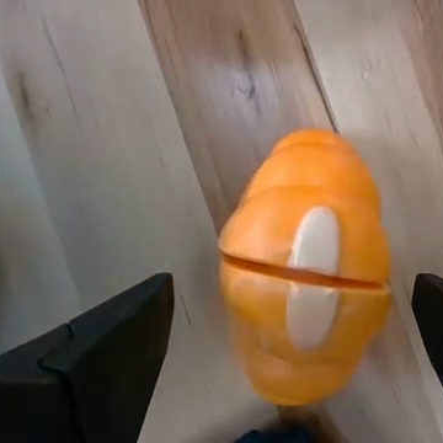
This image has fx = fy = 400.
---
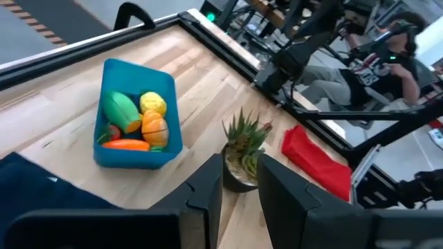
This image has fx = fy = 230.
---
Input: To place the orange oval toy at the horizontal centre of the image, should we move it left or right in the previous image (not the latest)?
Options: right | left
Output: left
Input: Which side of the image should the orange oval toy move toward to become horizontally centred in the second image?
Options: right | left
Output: right
